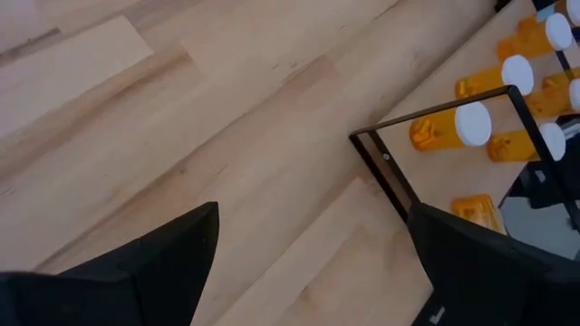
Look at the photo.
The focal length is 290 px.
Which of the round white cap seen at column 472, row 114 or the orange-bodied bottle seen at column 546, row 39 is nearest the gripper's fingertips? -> round white cap
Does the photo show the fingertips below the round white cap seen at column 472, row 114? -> yes
